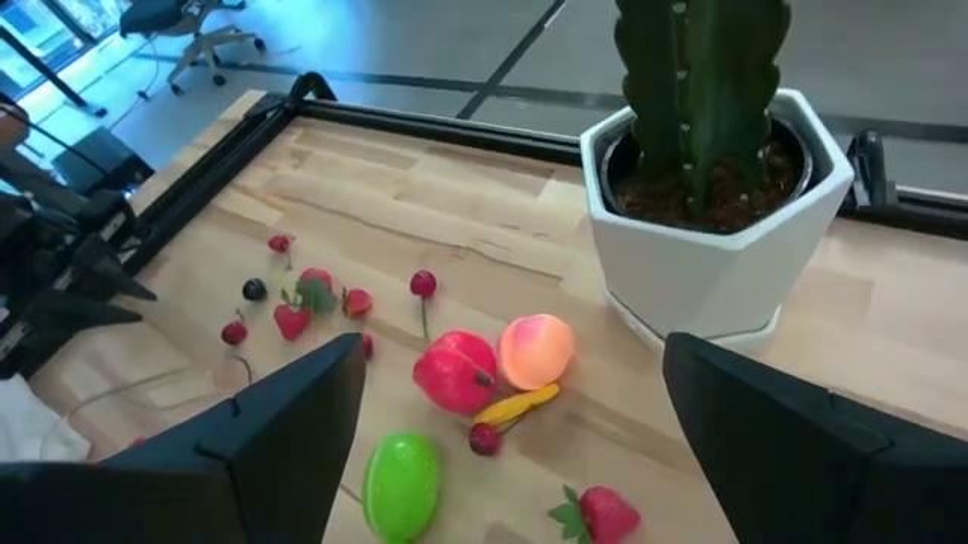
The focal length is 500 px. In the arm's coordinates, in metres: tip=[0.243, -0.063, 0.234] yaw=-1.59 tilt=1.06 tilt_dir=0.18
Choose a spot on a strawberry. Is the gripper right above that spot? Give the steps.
Strawberry: at (599, 519)
Where the gripper would land: (634, 540)
Error right in the image: about -0.016 m
Error up in the image: about 0.009 m
Image right, in the arm's axes = (cos(yaw), sin(yaw)) = (cos(-1.59), sin(-1.59)) = (-0.019, -1.000)
Image up, in the arm's axes = (-sin(yaw), cos(yaw)) = (1.000, -0.019)
Move = error right * image right + error up * image up = -0.016 * (-0.019, -1.000) + 0.009 * (1.000, -0.019) = (0.009, 0.016) m
Goal = tip + move = (0.243, -0.063) + (0.009, 0.016) = (0.252, -0.047) m
Distance to move = sqrt(0.009^2 + 0.016^2) = 0.018 m
Lined up (within 0.02 m)? 0.018 < 0.02, so yes
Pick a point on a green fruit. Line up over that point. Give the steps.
Green fruit: at (401, 482)
Where the gripper would land: (634, 540)
Error right in the image: about -0.137 m
Error up in the image: about 0.033 m
Image right, in the arm's axes = (cos(yaw), sin(yaw)) = (cos(-1.59), sin(-1.59)) = (-0.019, -1.000)
Image up, in the arm's axes = (-sin(yaw), cos(yaw)) = (1.000, -0.019)
Move = error right * image right + error up * image up = -0.137 * (-0.019, -1.000) + 0.033 * (1.000, -0.019) = (0.036, 0.136) m
Goal = tip + move = (0.243, -0.063) + (0.036, 0.136) = (0.279, 0.073) m
Distance to move = sqrt(0.036^2 + 0.136^2) = 0.141 m
Already lined up (within 0.02 m)? 0.141 >= 0.02, so no
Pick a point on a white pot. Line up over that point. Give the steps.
White pot: at (701, 284)
Where the gripper would land: (634, 540)
Error right in the image: about 0.064 m
Error up in the image: about 0.105 m
Image right, in the arm's axes = (cos(yaw), sin(yaw)) = (cos(-1.59), sin(-1.59)) = (-0.019, -1.000)
Image up, in the arm's axes = (-sin(yaw), cos(yaw)) = (1.000, -0.019)
Move = error right * image right + error up * image up = 0.064 * (-0.019, -1.000) + 0.105 * (1.000, -0.019) = (0.104, -0.066) m
Goal = tip + move = (0.243, -0.063) + (0.104, -0.066) = (0.347, -0.129) m
Distance to move = sqrt(0.104^2 + (-0.066)^2) = 0.123 m
Already lined up (within 0.02 m)? 0.123 >= 0.02, so no
